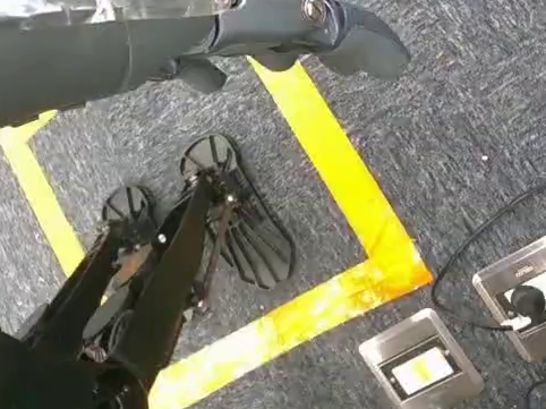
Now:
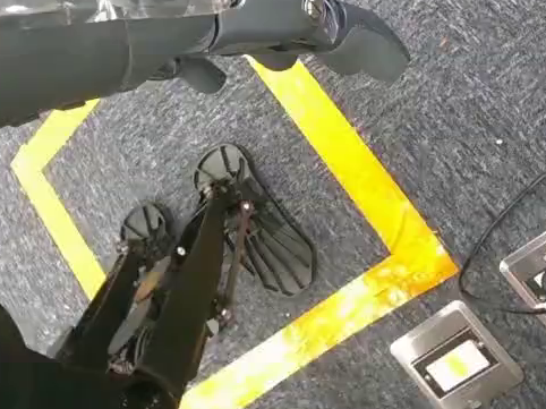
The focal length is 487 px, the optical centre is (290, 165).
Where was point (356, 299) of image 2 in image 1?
[330, 298]
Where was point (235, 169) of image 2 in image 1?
[222, 159]
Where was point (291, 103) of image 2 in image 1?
[284, 99]
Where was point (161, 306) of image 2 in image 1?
[138, 295]
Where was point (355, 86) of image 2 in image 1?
[349, 89]
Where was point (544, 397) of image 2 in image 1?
[502, 407]
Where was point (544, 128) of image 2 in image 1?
[529, 149]
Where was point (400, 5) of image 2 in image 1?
[401, 12]
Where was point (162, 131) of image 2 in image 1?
[152, 115]
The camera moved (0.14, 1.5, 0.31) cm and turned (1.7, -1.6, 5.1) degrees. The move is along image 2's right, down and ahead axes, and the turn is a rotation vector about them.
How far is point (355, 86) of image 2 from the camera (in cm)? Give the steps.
Match in image 1: (349, 89)
Lens distortion: small
Without the rotation = (349, 89) rotated by (-1.7, 1.6, -5.1) degrees = (356, 98)
Disparity in y = 98 − 86 = 12 px
Pixels from centre = 98 − 165 = -67 px
Depth = (focal length × move down − pixels from centre × move ahead) / disparity = (487 × 1.5 − (-67) × 0.31) / 12 = (730.5 − (-20.77)) / 12 = 751.27 / 12 = 62.6 cm
